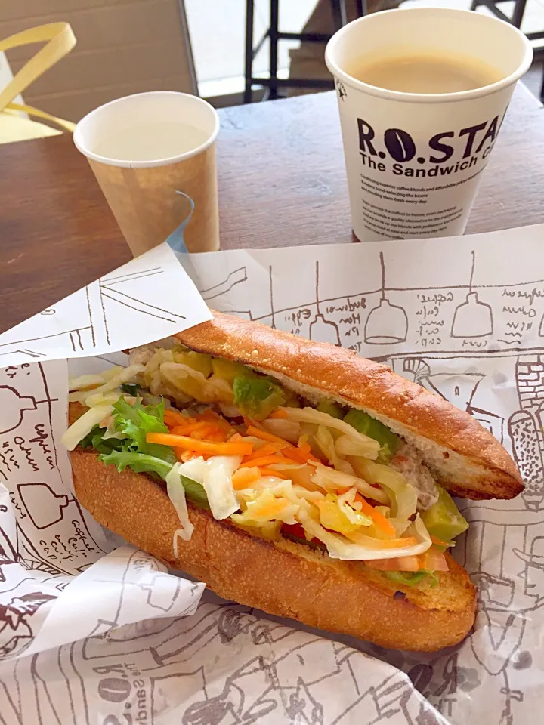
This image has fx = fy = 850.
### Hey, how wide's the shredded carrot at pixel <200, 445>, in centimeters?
0.5 cm

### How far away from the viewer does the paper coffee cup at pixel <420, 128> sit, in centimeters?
32.6 cm

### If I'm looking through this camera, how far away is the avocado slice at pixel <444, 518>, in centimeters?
32.8 cm

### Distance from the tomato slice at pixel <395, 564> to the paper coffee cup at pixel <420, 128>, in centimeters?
16.6 cm

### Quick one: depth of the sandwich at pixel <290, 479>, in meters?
0.330 m

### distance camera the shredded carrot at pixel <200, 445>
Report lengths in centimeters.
33.2 cm

